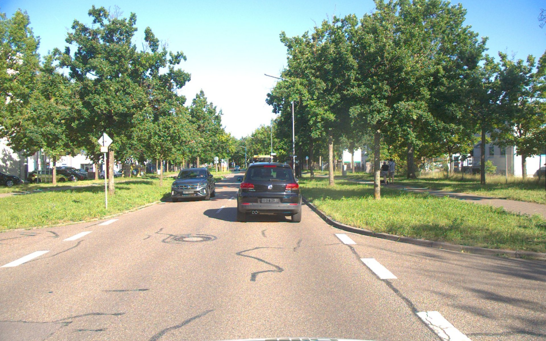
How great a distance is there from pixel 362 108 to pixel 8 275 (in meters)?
12.1

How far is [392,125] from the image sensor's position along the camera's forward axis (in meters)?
17.1

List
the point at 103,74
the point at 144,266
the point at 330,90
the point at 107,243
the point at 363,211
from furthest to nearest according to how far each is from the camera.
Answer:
1. the point at 103,74
2. the point at 330,90
3. the point at 363,211
4. the point at 107,243
5. the point at 144,266

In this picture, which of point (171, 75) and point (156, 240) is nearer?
point (156, 240)

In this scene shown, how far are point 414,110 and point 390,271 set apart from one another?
903 cm

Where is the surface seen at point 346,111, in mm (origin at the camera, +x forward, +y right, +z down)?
(18684, 2807, -2166)

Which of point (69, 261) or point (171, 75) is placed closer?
point (69, 261)

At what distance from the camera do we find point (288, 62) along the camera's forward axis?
16089 millimetres

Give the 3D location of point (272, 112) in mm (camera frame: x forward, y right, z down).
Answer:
(42998, -445, -4908)

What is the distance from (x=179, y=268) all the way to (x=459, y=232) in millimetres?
6015

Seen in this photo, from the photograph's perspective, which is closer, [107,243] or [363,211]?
[107,243]

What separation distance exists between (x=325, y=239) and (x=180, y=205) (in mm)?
11425

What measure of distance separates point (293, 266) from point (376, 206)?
338 inches

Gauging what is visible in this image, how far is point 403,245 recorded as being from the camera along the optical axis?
9361 millimetres

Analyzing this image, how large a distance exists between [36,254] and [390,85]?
12.3 meters

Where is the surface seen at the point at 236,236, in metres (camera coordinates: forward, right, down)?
(10.32, -0.91, 1.47)

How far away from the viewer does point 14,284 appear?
629 cm

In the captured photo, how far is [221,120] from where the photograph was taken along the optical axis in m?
60.7

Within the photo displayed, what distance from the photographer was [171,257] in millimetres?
7906

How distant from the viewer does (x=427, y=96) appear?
1578 centimetres

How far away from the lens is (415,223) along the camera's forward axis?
442 inches

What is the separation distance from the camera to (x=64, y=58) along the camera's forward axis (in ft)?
76.6

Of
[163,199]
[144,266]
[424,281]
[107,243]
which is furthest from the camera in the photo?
[163,199]
